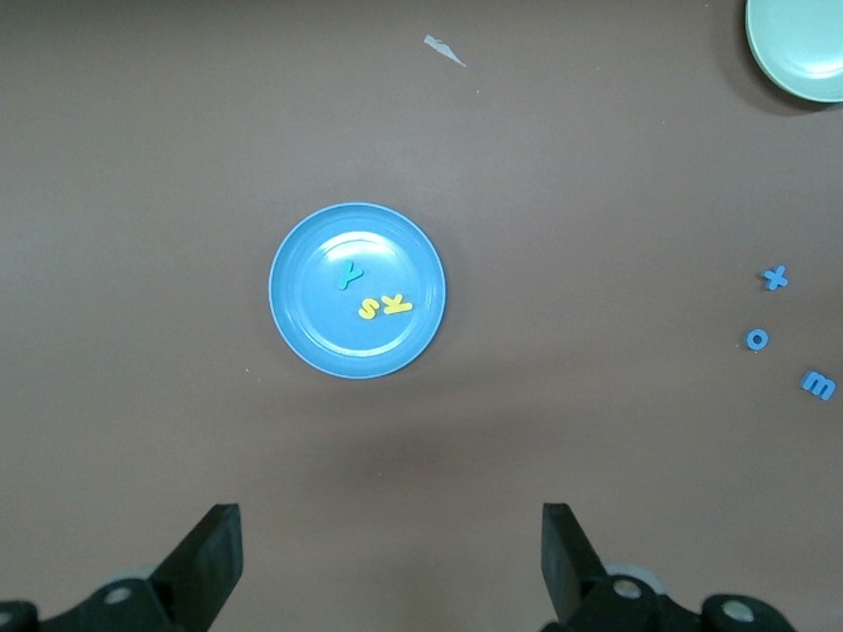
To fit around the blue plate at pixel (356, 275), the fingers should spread 19.6 centimeters.
